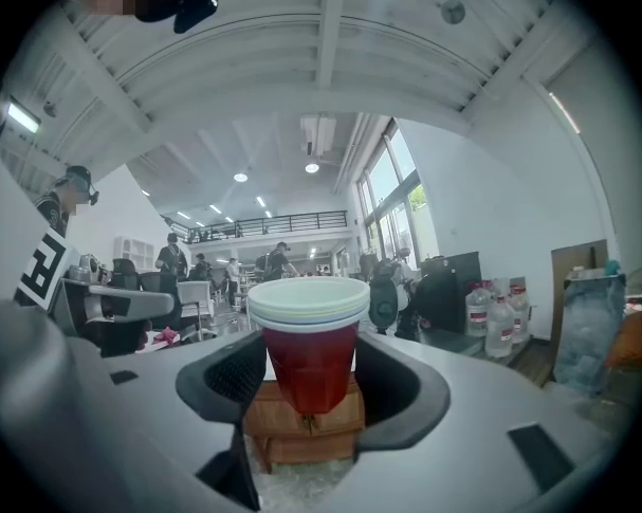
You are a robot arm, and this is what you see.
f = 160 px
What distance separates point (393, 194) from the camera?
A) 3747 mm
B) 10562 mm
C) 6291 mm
A) 3747 mm
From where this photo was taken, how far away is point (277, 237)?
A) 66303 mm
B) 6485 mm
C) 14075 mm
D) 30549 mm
B) 6485 mm
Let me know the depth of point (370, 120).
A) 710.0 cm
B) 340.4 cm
B) 340.4 cm
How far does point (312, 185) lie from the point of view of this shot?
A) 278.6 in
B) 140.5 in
A) 278.6 in
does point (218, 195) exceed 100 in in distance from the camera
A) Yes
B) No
A) Yes
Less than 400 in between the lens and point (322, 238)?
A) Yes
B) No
A) Yes
